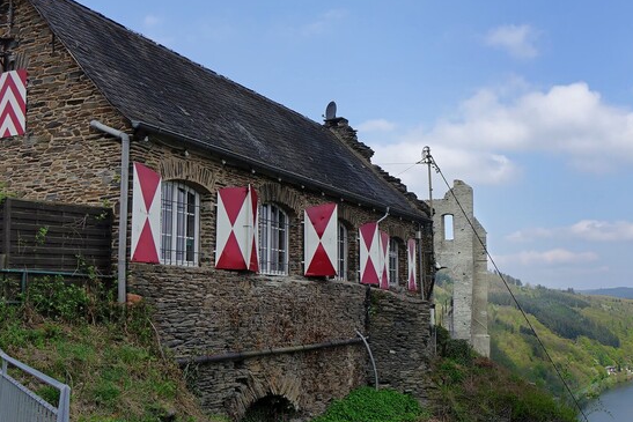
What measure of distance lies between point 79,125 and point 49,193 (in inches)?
45.9

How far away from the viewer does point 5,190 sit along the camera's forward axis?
10.9 meters

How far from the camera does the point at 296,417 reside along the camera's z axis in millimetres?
12119

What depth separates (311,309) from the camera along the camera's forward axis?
1296 cm

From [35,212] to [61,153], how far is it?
4.50ft

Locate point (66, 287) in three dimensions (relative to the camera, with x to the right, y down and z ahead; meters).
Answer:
(-3.38, 1.05, 8.98)

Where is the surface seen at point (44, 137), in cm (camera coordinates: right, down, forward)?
(-426, -116, 1050)

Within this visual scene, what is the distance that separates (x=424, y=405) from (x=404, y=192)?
24.4ft

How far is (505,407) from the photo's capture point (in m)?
14.2

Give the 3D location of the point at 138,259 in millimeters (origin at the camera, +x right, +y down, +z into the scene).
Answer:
(-2542, 707, 9404)

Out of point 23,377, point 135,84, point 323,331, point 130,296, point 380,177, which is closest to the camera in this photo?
point 23,377

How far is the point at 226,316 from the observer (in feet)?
34.8

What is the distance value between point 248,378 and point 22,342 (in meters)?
4.18

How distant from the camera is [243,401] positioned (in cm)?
1069

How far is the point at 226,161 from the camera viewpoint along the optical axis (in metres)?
11.1

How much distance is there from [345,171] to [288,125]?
1.90 metres

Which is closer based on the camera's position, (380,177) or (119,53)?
(119,53)

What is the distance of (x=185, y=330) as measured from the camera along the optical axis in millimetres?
9798

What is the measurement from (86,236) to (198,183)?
6.38ft

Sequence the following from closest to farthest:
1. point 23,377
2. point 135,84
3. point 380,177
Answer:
point 23,377, point 135,84, point 380,177

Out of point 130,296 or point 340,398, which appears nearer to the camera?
point 130,296

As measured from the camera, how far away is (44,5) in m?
11.1

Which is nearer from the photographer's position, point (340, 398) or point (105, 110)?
point (105, 110)
